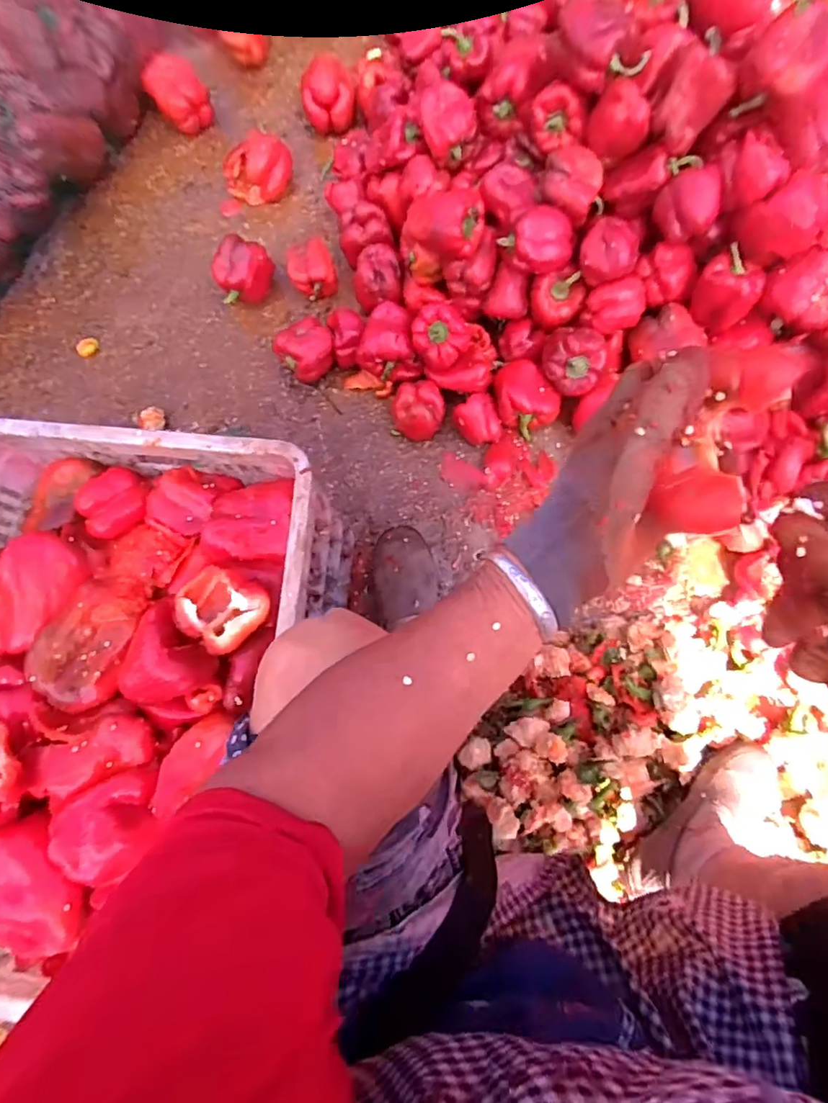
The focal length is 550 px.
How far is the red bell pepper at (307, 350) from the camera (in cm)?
84.8
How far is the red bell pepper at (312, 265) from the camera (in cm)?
88.8
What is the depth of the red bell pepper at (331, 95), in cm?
96.3
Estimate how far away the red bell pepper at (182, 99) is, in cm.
97.8
